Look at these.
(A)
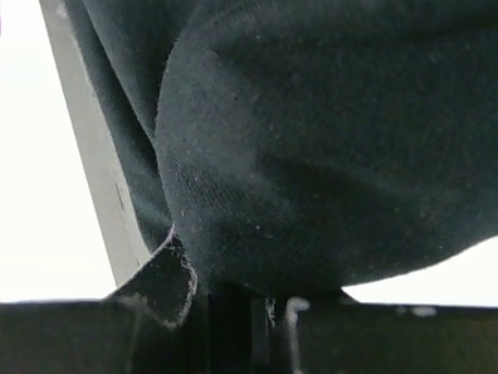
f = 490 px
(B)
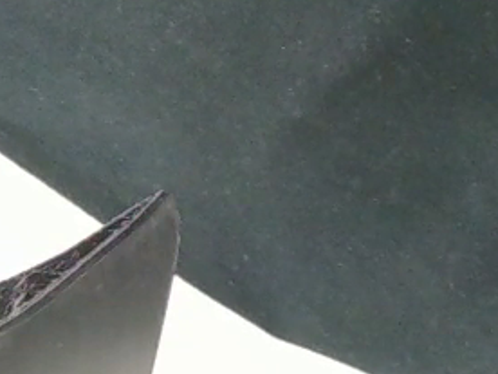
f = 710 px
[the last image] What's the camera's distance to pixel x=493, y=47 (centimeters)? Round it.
That's 15cm.
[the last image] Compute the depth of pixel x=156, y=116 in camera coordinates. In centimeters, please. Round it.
That's 19cm.
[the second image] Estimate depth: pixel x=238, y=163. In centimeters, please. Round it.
Estimated at 19cm.
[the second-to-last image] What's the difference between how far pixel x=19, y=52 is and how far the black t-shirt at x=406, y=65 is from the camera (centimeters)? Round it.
About 37cm further away.
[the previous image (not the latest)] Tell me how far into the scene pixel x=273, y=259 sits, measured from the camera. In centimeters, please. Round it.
Looks like 9cm.
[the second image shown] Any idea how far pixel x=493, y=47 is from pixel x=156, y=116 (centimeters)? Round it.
It comes to 9cm.
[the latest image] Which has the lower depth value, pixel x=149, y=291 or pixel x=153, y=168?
Pixel x=149, y=291.
